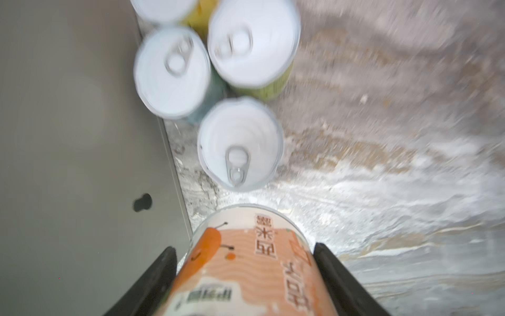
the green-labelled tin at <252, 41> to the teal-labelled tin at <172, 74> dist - 7.5 cm
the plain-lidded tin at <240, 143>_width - 7.5 cm
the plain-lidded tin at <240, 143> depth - 15.1 cm
